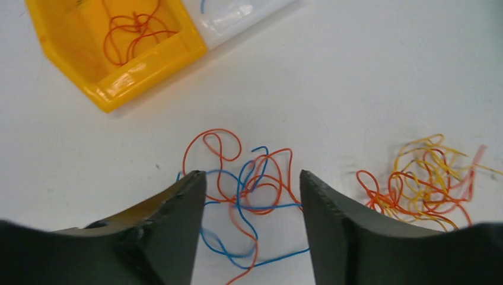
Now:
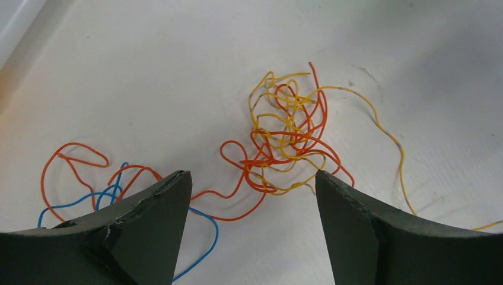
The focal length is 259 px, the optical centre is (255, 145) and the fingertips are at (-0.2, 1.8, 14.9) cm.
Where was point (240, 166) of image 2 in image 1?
[371, 194]
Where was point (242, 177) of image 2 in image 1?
[369, 203]
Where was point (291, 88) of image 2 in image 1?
[445, 158]
